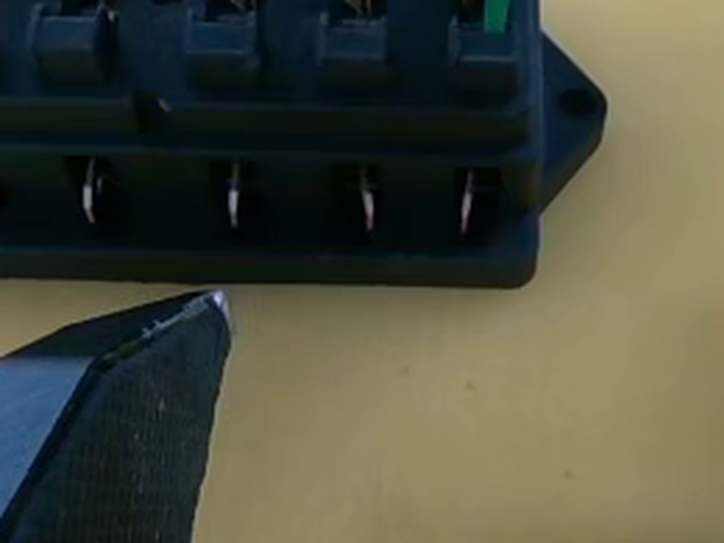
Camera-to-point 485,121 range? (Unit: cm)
11.9

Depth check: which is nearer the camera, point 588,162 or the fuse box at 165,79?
fuse box at 165,79

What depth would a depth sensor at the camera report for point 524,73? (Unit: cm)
11.8

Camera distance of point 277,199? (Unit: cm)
13.2

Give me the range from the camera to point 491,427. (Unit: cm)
12.9

